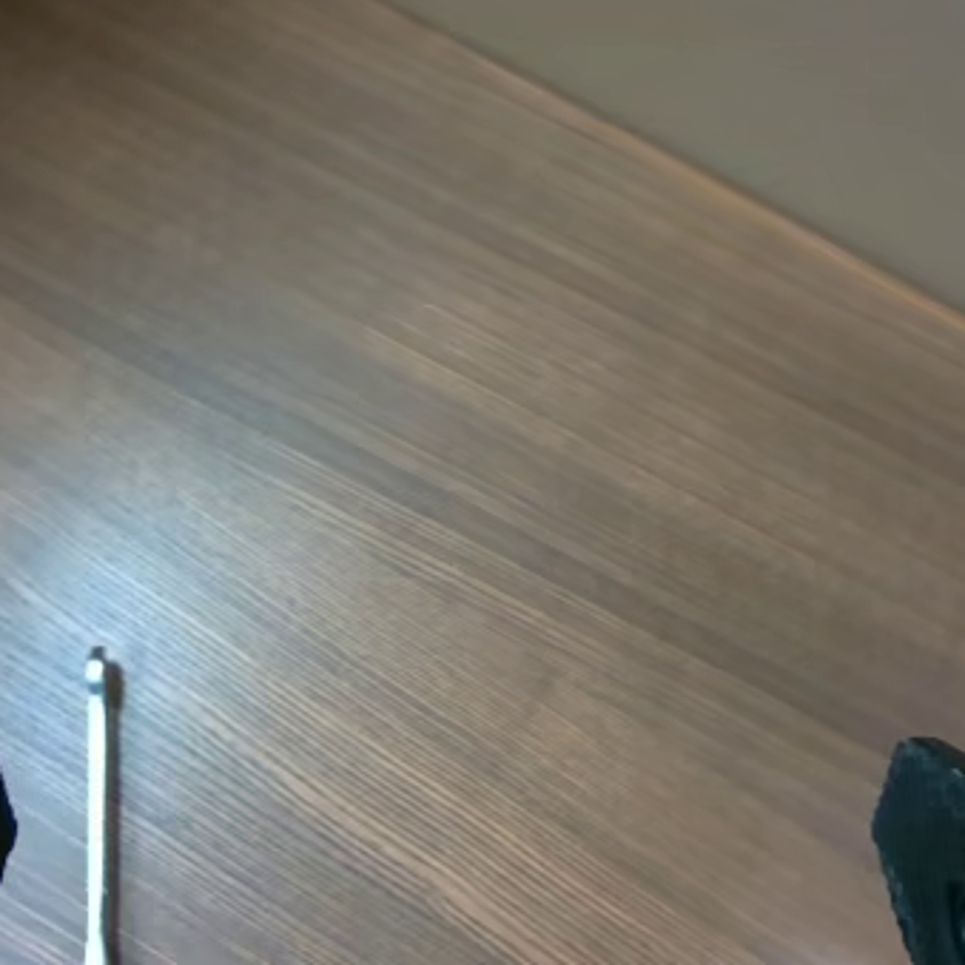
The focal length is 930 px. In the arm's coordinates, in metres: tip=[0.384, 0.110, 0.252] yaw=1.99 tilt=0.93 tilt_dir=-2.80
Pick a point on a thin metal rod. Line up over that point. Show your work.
Thin metal rod: at (101, 798)
Where the gripper would land: (366, 880)
Offset right in the picture ≈ -0.097 m
Offset up in the picture ≈ 0.026 m
Picture right, in the arm's axes = (cos(yaw), sin(yaw)) = (cos(1.99), sin(1.99)) = (-0.407, 0.913)
Picture up, in the arm's axes = (-sin(yaw), cos(yaw)) = (-0.913, -0.407)
Move = offset right · picture right + offset up · picture up = -0.097 · (-0.407, 0.913) + 0.026 · (-0.913, -0.407) = (0.016, -0.099) m
Target = tip + move = (0.384, 0.110) + (0.016, -0.099) = (0.400, 0.011) m
Length of the move = √(0.016² + (-0.099)²) = 0.100 m
Lined up already (within 0.02 m)? 0.100 ≥ 0.02, so no
